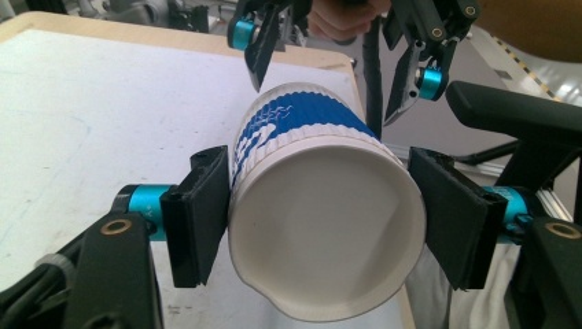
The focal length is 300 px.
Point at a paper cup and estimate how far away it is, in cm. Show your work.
Pixel: (326, 224)
Endpoints: (241, 277), (381, 143)
Size in the image = sqrt((381 - 241)^2 + (277 - 143)^2) = 194 px
True size: about 5.7 cm
Depth = focal length * true size / size in the image = 300 * 5.7 / 194 = 8.8 cm
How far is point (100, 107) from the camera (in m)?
0.342
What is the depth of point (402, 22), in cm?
16.8
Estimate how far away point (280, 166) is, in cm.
7.9
